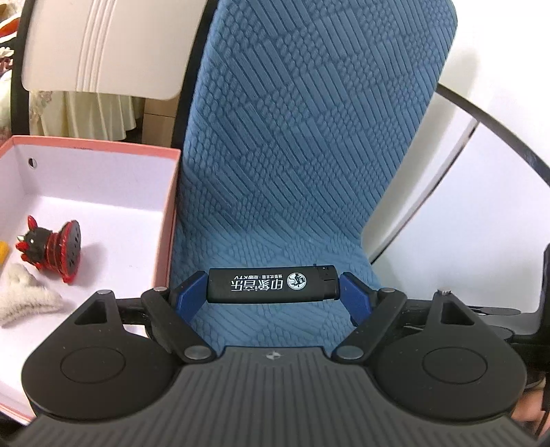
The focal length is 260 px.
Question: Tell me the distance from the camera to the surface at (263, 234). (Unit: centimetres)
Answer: Close to 42.4 cm.

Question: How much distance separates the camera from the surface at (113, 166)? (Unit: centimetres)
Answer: I'd say 30.7 cm.

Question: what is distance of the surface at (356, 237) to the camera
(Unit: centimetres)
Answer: Depth: 51.2 cm.

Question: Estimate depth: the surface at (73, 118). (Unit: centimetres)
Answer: I'd say 42.9 cm.

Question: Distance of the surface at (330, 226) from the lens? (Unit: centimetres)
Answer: It's about 48.2 cm away.

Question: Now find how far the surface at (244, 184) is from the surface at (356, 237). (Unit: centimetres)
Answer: roughly 25.6 cm

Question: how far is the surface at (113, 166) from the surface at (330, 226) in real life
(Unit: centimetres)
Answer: 37.6 cm or so.

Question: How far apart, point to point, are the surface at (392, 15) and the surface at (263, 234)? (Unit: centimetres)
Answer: Estimated: 39.7 cm.

